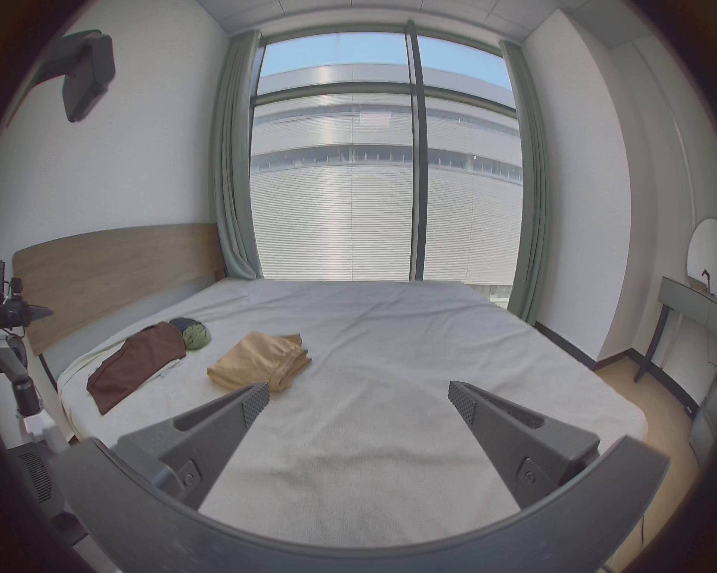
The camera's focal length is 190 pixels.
- which farther the spot at [370, 384] vs the spot at [309, 321]: the spot at [309, 321]
- the spot at [400, 152] distance from lens: 131 cm
- nearer item, the spot at [514, 312] vs the spot at [488, 147]: the spot at [488, 147]
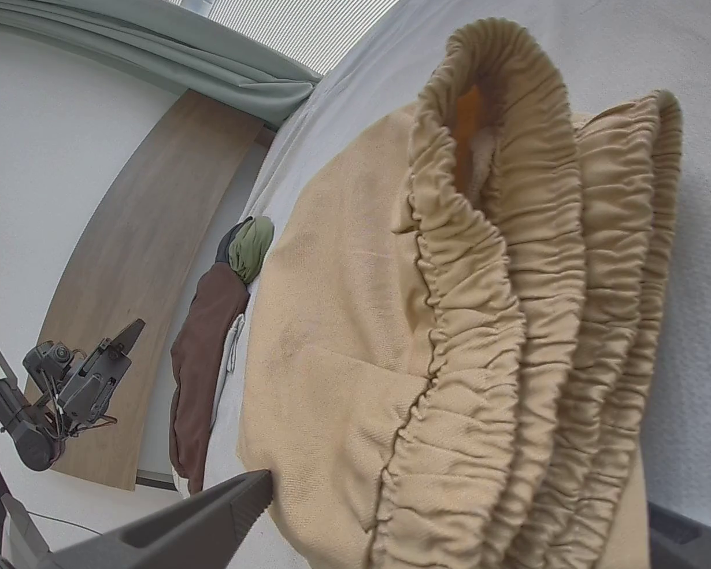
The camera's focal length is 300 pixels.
- which farther the spot at [628, 83] vs the spot at [189, 361]: the spot at [189, 361]
- the spot at [216, 452] distance from lens: 35 cm
- nearer item, the spot at [150, 368] vs the spot at [174, 416]: the spot at [174, 416]
